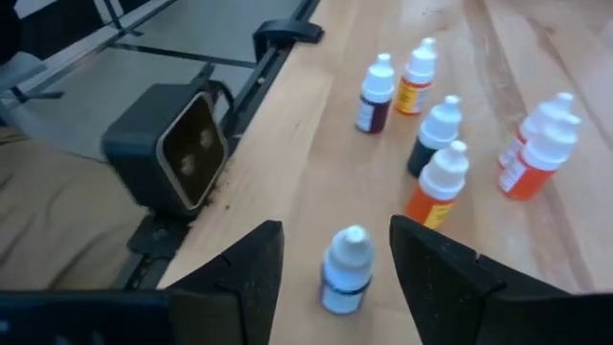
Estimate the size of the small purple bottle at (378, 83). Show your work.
Real size ≈ 4.7 cm
Edge pixels: (370, 132), (383, 54)
Apparent size = √((383 - 370)² + (132 - 54)²) = 79 px
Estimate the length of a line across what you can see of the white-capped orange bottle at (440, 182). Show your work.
Real size ≈ 1.7 cm
Edge pixels: (421, 171), (458, 192)
Apparent size = √((458 - 421)² + (192 - 171)²) = 43 px
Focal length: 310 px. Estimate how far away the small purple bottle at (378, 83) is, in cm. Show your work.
Distance = focal length × real size / apparent size = 310 × 4.7 / 79 = 18.4 cm
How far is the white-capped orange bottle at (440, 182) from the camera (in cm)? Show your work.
Distance = focal length × real size / apparent size = 310 × 1.7 / 43 = 12.3 cm
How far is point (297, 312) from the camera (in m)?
0.124
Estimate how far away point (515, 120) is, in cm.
20.9
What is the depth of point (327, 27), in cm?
30.1
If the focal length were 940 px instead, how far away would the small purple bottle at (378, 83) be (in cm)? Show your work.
Distance = focal length × real size / apparent size = 940 × 4.7 / 79 = 55.9 cm
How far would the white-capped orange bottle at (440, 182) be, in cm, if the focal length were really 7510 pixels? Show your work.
Distance = focal length × real size / apparent size = 7510 × 1.7 / 43 = 296.9 cm
